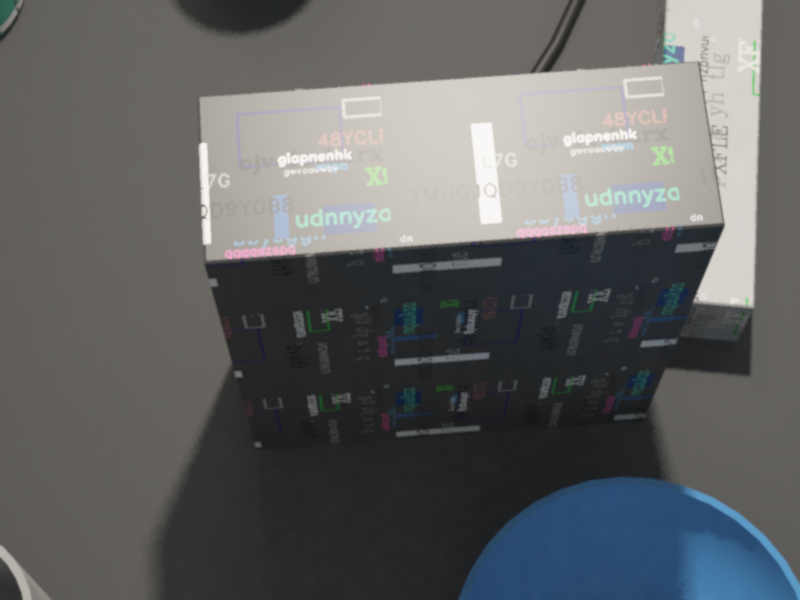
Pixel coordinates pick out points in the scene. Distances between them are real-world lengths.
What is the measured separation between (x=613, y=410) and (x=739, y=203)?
104mm

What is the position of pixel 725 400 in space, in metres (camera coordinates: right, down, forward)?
(0.142, 0.044, 0.775)

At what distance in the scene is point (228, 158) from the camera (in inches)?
22.90

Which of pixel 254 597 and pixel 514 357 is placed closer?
pixel 514 357

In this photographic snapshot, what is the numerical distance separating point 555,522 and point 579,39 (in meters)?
0.24

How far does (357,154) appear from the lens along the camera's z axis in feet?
1.91

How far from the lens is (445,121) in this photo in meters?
0.59

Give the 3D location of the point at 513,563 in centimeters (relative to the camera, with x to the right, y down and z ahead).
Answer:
(4.6, 10.7, 72.4)

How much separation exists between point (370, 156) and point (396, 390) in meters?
0.15

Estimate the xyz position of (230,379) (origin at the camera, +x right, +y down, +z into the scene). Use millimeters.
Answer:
(-74, 35, 779)

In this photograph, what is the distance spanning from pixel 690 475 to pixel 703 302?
0.08 metres

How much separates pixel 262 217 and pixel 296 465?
8.45 inches

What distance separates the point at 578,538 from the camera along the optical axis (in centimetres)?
73.5

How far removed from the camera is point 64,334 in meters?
0.79

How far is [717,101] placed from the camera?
78.0 centimetres

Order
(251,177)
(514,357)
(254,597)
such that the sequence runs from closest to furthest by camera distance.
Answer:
(251,177) → (514,357) → (254,597)

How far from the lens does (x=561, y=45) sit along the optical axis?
832mm

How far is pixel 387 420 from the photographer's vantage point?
2.432 feet

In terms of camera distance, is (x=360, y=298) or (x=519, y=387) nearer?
(x=360, y=298)

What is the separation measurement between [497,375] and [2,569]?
211mm

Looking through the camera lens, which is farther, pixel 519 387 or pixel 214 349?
pixel 214 349

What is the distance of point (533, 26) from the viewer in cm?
84.2

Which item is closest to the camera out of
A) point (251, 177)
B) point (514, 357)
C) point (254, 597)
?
point (251, 177)
